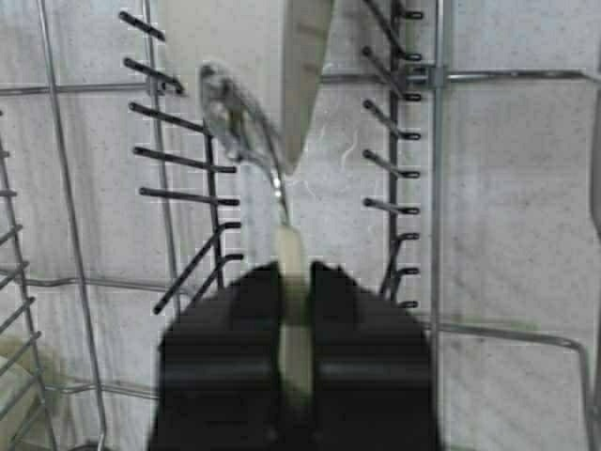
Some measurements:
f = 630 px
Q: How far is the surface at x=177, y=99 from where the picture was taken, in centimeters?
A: approximately 33.2 centimeters
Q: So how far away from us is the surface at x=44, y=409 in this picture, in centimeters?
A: approximately 41.9 centimeters
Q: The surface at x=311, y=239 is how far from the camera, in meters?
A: approximately 0.338 meters
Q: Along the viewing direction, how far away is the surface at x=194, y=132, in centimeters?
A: approximately 33.6 centimeters
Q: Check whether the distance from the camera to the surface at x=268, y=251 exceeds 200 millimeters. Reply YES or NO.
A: YES
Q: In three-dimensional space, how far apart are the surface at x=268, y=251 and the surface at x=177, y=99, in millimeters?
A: approximately 95 millimeters
